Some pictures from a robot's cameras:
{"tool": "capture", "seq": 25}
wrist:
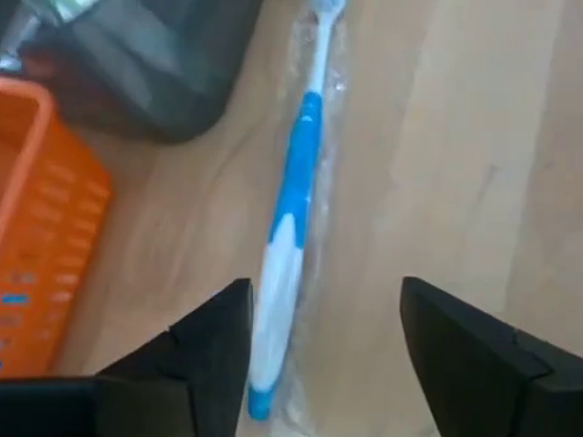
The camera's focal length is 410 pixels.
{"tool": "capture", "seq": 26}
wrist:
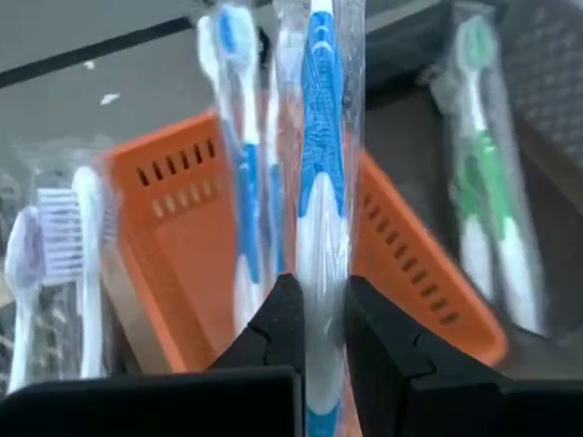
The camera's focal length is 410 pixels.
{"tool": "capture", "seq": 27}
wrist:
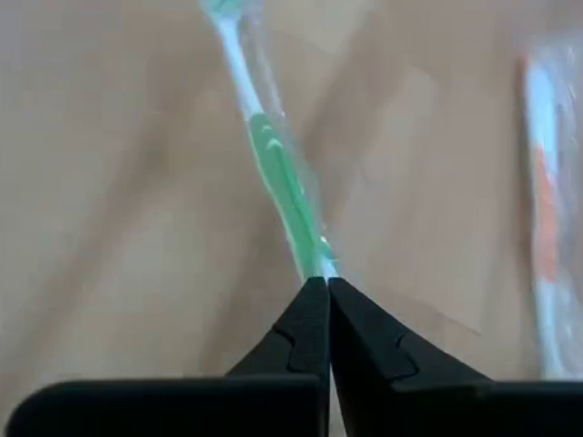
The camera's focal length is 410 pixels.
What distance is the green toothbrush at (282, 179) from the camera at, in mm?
145 millimetres
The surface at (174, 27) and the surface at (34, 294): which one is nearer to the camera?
the surface at (34, 294)
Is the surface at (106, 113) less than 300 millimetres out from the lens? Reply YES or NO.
YES
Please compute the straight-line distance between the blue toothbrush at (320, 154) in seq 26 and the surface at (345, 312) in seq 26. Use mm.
39 millimetres
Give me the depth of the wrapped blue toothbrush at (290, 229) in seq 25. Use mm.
142 millimetres
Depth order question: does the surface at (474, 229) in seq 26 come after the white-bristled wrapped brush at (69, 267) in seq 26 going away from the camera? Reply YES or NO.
YES
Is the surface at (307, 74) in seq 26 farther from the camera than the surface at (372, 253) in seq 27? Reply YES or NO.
NO
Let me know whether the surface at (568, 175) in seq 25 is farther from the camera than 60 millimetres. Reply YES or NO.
YES
